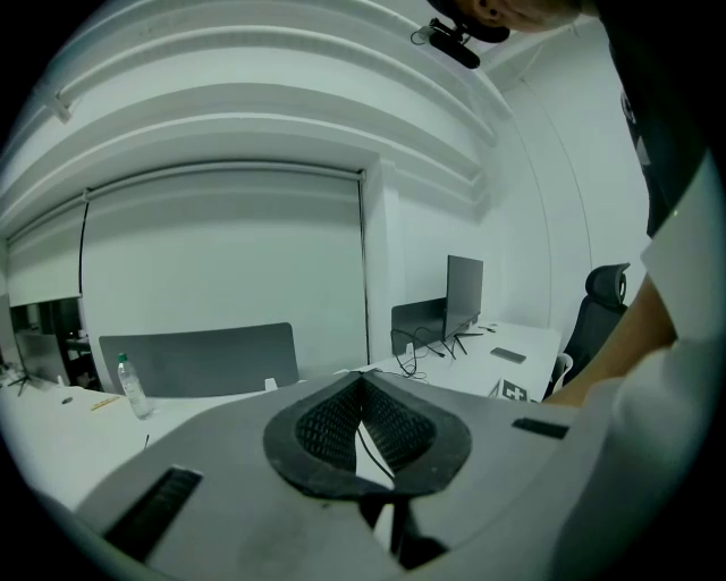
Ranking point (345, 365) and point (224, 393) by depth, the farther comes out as point (345, 365).
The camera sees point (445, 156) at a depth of ninety-nine centimetres.
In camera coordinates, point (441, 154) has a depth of ninety-eight centimetres.
